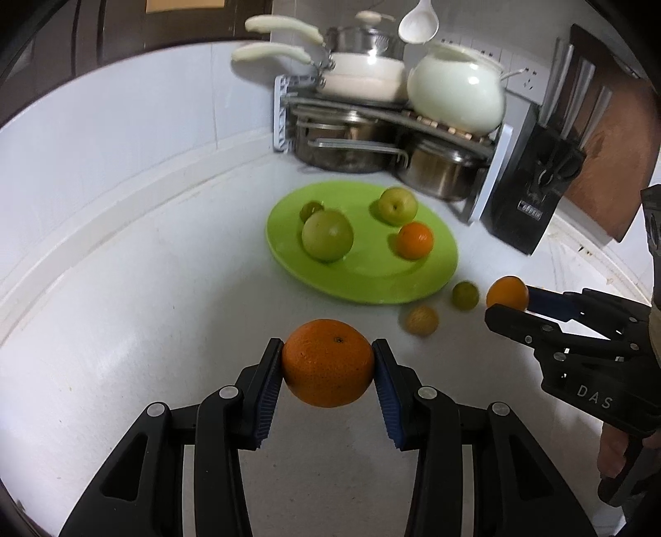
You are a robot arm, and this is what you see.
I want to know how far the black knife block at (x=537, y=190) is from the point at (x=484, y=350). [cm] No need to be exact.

26 cm.

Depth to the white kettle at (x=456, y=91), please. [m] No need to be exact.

0.23 m.

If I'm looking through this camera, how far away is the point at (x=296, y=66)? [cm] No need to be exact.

38 cm.

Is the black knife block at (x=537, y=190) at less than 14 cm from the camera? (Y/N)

N.

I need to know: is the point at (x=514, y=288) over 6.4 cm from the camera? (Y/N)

Y.

